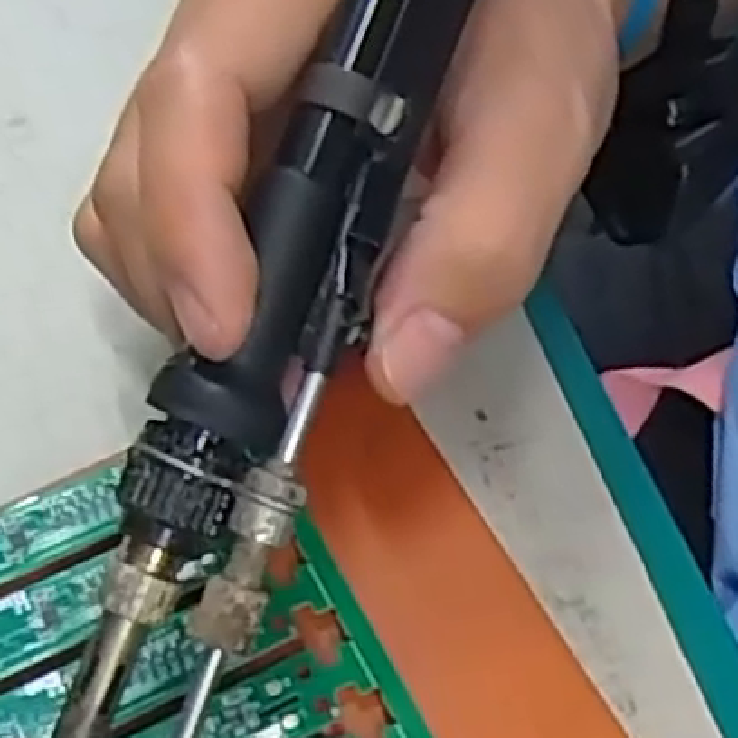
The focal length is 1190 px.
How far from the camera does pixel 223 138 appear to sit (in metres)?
0.190

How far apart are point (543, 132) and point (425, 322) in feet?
0.136

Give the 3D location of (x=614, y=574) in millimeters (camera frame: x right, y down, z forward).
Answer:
(49, 41, 251)

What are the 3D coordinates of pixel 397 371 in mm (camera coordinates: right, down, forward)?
(4, 0, 205)

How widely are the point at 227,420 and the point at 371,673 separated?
6.4 cm

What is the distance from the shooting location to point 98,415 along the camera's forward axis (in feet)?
0.838

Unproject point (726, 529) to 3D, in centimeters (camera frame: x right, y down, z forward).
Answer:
(12.1, 5.4, 42.8)

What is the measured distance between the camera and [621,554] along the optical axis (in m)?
0.253

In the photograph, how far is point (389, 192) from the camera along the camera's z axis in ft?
0.665

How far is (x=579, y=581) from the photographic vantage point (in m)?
0.249

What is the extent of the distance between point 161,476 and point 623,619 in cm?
10.5

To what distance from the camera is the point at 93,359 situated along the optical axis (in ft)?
0.858

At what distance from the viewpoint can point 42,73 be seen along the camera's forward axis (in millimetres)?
303

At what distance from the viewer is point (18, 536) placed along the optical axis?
0.229 metres

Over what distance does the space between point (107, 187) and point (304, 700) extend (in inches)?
3.98

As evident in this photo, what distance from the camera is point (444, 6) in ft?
0.674
